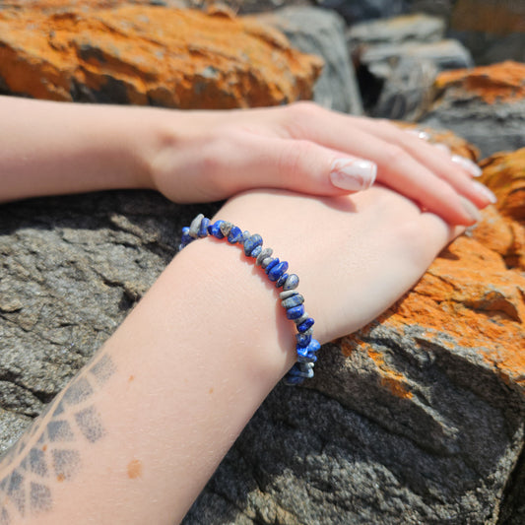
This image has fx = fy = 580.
[request] Please tell me whether the surface at 86,182 or the lapis lazuli chip bracelet at pixel 276,277 is farther from the camera.
[reply] surface at 86,182
[request] Say whether the surface at 342,131 sits closer to the lens than the surface at 308,260 does. (yes/no)
[reply] no
[request] Please report the distance between the lens and the surface at 98,168. [cm] Leave out the unit.
[reply] 22.4
[request] What distance separates the surface at 308,260 from the lapis lazuli chip bracelet at pixel 276,277? [cm] Leave out the unit.
[reply] 1.5
